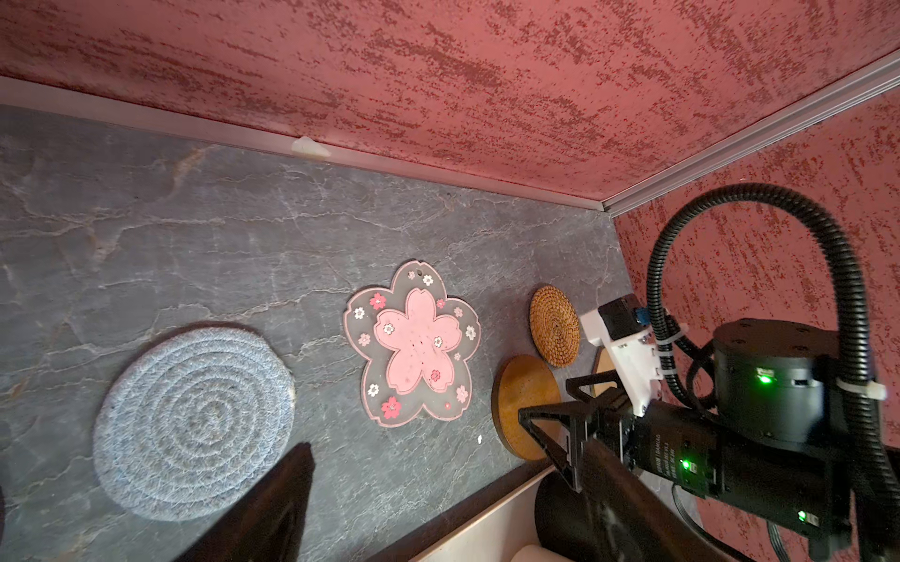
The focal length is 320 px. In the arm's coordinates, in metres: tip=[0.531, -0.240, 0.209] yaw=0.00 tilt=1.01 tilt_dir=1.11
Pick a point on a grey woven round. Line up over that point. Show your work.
Grey woven round: pixel (195, 420)
Where the gripper would land: (302, 434)
Gap right in the picture ≈ -0.068 m
Gap up in the picture ≈ 0.009 m
Picture right, in the arm's axes = (cos(yaw), sin(yaw)) = (cos(0.00), sin(0.00)) = (1.000, 0.000)
Picture up, in the arm's axes = (-sin(yaw), cos(yaw)) = (0.000, 1.000)
Move = gap right × picture right + gap up × picture up = -0.068 × (1.000, 0.000) + 0.009 × (0.000, 1.000) = (-0.068, 0.009) m
Target = tip + move = (0.531, -0.240) + (-0.068, 0.009) = (0.463, -0.231) m
Length of the move = √((-0.068)² + 0.009²) = 0.069 m
Lined up already (within 0.02 m)? 0.069 ≥ 0.02, so no
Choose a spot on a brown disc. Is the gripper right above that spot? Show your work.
Brown disc: pixel (554, 329)
Where the gripper would land: (302, 434)
Gap right in the picture ≈ 0.310 m
Gap up in the picture ≈ 0.117 m
Picture right, in the arm's axes = (cos(yaw), sin(yaw)) = (cos(0.00), sin(0.00)) = (1.000, 0.000)
Picture up, in the arm's axes = (-sin(yaw), cos(yaw)) = (0.000, 1.000)
Move = gap right × picture right + gap up × picture up = 0.310 × (1.000, 0.000) + 0.117 × (0.000, 1.000) = (0.310, 0.117) m
Target = tip + move = (0.531, -0.240) + (0.310, 0.117) = (0.841, -0.123) m
Length of the move = √(0.310² + 0.117²) = 0.331 m
Lined up (within 0.02 m)? 0.331 ≥ 0.02, so no
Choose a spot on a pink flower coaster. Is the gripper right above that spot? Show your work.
Pink flower coaster: pixel (414, 330)
Where the gripper would land: (302, 434)
Gap right in the picture ≈ 0.090 m
Gap up in the picture ≈ 0.086 m
Picture right, in the arm's axes = (cos(yaw), sin(yaw)) = (cos(0.00), sin(0.00)) = (1.000, 0.000)
Picture up, in the arm's axes = (-sin(yaw), cos(yaw)) = (0.000, 1.000)
Move = gap right × picture right + gap up × picture up = 0.090 × (1.000, 0.000) + 0.086 × (0.000, 1.000) = (0.090, 0.086) m
Target = tip + move = (0.531, -0.240) + (0.090, 0.086) = (0.621, -0.154) m
Length of the move = √(0.090² + 0.086²) = 0.124 m
Lined up (within 0.02 m)? 0.124 ≥ 0.02, so no
